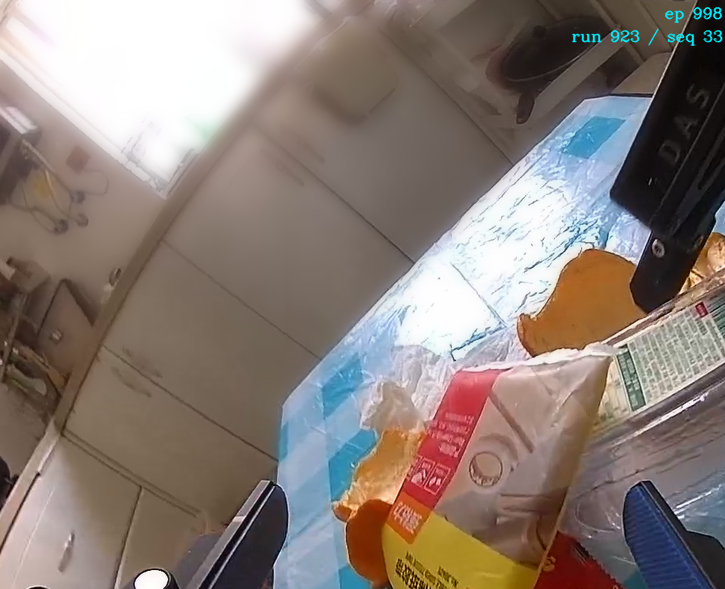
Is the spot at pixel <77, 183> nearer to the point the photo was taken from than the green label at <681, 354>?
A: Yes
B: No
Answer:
B
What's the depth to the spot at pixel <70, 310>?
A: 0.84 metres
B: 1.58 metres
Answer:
B
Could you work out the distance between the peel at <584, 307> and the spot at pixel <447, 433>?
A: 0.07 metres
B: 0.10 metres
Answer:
B
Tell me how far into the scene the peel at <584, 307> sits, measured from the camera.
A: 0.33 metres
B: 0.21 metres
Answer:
B
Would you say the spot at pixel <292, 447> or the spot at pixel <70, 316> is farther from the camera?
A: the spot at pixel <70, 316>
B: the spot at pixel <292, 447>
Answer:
A
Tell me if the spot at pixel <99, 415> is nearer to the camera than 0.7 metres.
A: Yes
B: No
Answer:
B
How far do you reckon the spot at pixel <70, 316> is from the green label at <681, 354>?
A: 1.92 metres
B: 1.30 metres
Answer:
A
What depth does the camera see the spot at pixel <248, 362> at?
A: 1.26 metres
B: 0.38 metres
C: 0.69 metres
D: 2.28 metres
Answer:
A
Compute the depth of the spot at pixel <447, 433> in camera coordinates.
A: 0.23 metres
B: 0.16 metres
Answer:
B
